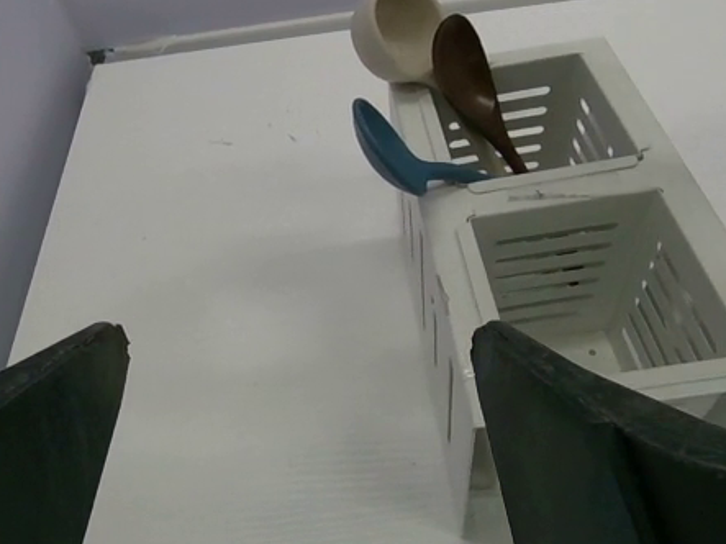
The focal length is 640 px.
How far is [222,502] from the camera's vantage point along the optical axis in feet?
1.050

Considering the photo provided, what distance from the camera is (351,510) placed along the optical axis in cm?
31.4

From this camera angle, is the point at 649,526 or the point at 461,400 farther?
the point at 461,400

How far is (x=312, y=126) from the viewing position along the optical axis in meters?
0.487

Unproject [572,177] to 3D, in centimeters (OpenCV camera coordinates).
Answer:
(8.3, -3.8, 26.0)

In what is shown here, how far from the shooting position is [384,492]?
1.045ft

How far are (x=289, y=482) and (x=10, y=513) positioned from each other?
0.240 meters

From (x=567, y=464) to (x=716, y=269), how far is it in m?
0.165

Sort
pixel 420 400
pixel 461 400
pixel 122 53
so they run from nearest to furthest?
pixel 461 400 < pixel 420 400 < pixel 122 53

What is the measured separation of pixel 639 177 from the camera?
0.258 m

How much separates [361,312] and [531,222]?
0.485 ft

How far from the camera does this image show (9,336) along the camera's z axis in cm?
42.9

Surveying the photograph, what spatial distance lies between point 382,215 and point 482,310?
0.211 meters

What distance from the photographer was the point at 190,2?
0.580m

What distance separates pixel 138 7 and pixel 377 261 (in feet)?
1.206

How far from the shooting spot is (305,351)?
36.9 cm

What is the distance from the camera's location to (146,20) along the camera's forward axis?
1.934ft

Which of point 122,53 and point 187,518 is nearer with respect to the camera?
point 187,518

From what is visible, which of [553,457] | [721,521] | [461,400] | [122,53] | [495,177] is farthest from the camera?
[122,53]

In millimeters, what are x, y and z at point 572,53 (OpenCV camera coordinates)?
(99, -104, 309)

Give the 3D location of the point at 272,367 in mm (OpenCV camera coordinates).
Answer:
(-52, 55, 365)

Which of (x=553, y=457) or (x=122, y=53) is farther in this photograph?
(x=122, y=53)

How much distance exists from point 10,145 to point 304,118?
0.728 feet
